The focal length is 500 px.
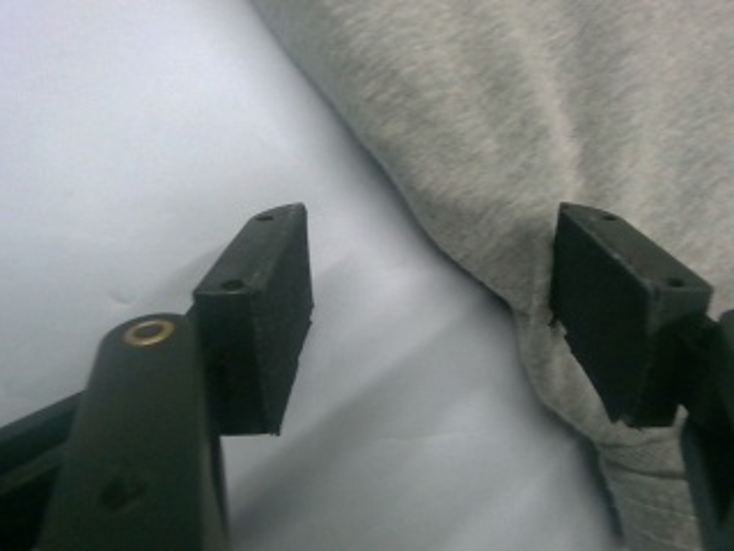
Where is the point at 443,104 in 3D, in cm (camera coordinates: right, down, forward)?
(1.6, -3.6, 10.3)

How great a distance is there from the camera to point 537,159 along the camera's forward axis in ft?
0.34

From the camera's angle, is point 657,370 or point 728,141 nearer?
point 657,370

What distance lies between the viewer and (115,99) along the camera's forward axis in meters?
0.12

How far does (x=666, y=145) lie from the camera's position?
126mm

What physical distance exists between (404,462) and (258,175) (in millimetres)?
71

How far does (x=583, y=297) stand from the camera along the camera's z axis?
0.289ft

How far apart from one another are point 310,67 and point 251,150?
0.03 metres

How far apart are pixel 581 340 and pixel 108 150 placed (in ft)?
0.35

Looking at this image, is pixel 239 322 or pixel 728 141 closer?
pixel 239 322

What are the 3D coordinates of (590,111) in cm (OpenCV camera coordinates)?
(5.7, -4.2, 12.2)

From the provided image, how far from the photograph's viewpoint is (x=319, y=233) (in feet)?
0.37

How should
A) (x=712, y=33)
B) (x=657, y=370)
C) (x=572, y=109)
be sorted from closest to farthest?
(x=657, y=370)
(x=572, y=109)
(x=712, y=33)

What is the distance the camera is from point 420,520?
9.8 cm

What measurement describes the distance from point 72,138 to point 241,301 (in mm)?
70

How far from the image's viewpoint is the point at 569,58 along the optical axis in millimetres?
126

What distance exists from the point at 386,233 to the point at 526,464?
0.196ft

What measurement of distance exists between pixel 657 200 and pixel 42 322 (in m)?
0.14

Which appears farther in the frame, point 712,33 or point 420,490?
point 712,33

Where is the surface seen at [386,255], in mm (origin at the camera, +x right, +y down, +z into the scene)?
(5, -4, 114)

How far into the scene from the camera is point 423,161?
0.10 meters

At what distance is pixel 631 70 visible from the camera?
5.12 inches

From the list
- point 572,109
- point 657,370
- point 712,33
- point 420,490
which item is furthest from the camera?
point 712,33
